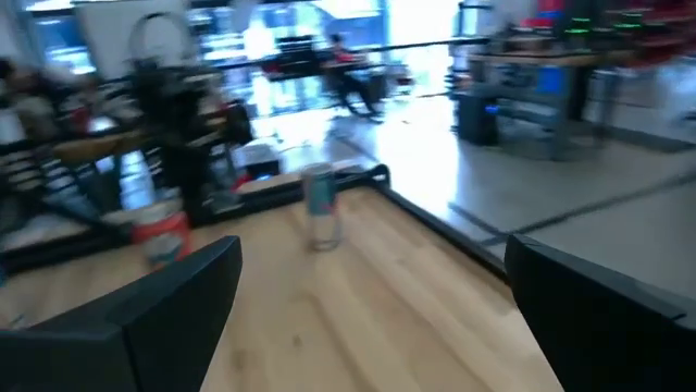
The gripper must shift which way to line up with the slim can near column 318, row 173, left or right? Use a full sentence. The side of the gripper that the slim can near column 318, row 173 is on is the left.
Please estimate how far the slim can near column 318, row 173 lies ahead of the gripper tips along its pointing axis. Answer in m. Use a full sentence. Moving straight along its axis, the tool tip reaches the level of the slim can near column 318, row 173 after 0.430 meters.
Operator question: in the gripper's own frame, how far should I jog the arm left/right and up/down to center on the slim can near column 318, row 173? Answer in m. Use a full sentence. To line the gripper up with the slim can near column 318, row 173 in its own frame, it should move 0.052 meters to the left and 0.105 meters down.
